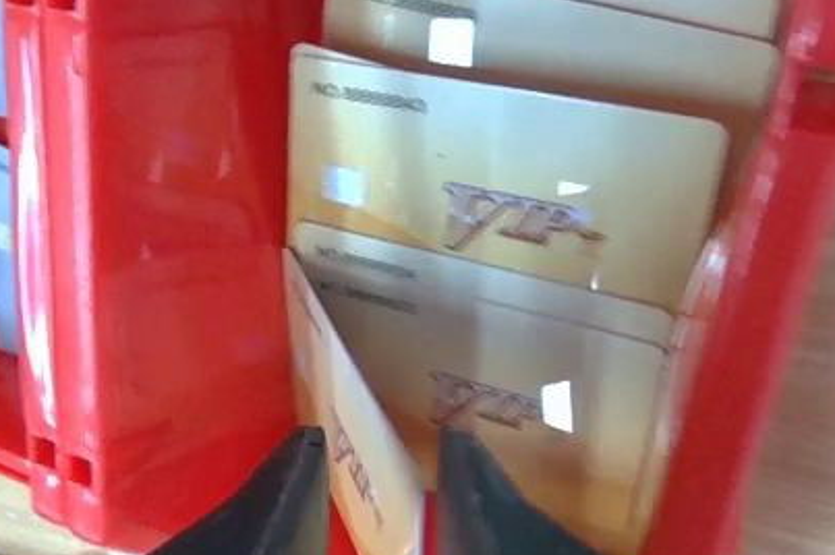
[request] Picture the camera frozen in place: which way must the card move to reach the horizontal centre of the image?
[reply] left
[request] Is the card too wide for a parallel gripper with a 2 centimetres stroke? Reply YES or NO.
[reply] YES
